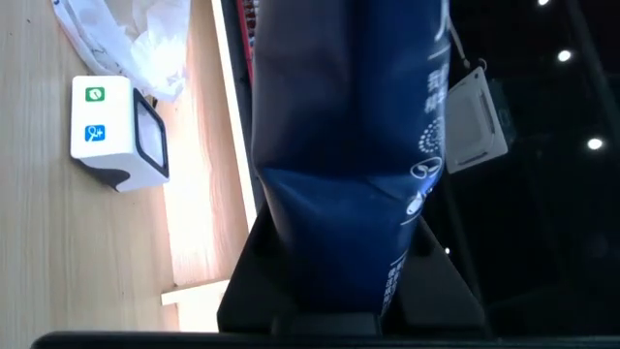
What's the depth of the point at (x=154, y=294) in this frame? Somewhere near 49.0 centimeters.
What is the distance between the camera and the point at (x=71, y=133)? About 32.1 centimeters.
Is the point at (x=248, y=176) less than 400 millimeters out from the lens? No
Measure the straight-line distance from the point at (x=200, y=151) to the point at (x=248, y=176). It comes to 17.8 centimeters.
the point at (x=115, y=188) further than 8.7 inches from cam Yes
